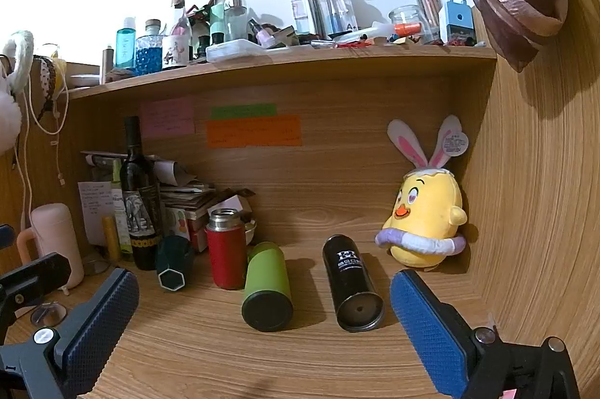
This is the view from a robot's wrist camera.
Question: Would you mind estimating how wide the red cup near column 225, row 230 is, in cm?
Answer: ~5.9 cm

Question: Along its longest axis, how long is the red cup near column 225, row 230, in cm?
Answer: ~13.4 cm

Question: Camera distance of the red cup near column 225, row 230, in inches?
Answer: ~17.5 in

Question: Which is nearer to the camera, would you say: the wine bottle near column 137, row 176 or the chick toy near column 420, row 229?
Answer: the chick toy

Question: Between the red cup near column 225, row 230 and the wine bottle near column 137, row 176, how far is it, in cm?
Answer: ~20.1 cm

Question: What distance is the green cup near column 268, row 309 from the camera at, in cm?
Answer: ~35.1 cm

